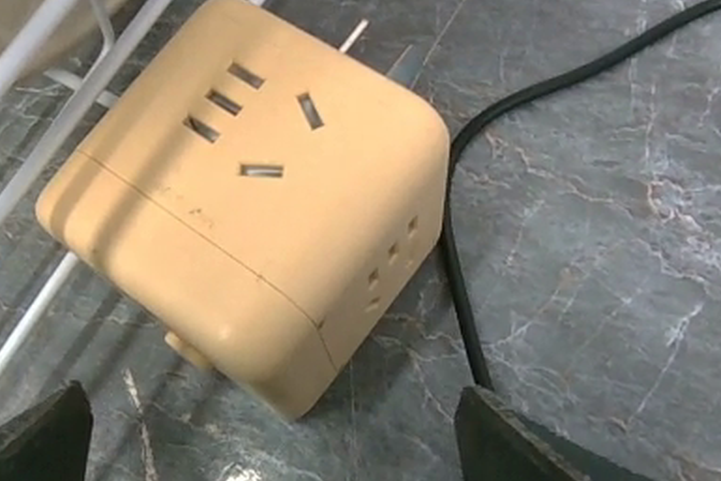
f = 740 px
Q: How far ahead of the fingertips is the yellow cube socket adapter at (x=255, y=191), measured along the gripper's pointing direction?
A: 1.3 centimetres.
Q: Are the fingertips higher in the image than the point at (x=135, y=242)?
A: No.
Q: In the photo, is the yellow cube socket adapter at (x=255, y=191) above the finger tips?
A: Yes.
